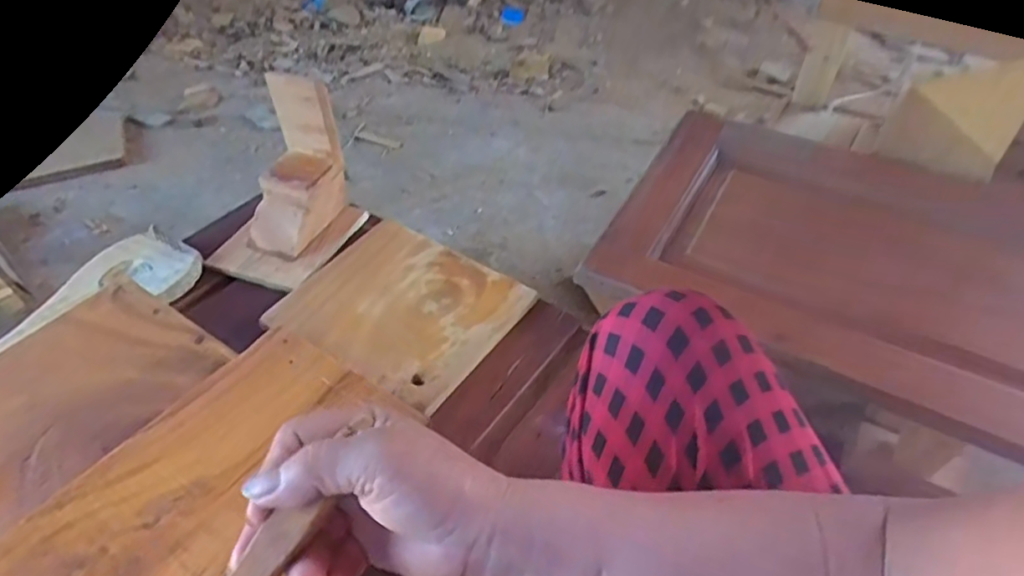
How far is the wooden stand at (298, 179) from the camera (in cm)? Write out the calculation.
Opposite edges: (322, 82), (258, 284)
Actual span ≈ 23.2 cm
Apparent span = √((322 - 258)² + (284 - 82)²) = 212 px
Focal length ≈ 650 px
Depth = focal length · actual span / apparent span = 650 · 23.2 / 212 = 71.1 cm
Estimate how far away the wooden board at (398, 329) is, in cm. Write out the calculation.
Opposite edges: (260, 322), (536, 296)
Actual span ≈ 28.3 cm
Apparent span = √((536 - 260)² + (322 - 296)²) = 277 px
Depth = focal length · actual span / apparent span = 650 · 28.3 / 277 = 66.4 cm
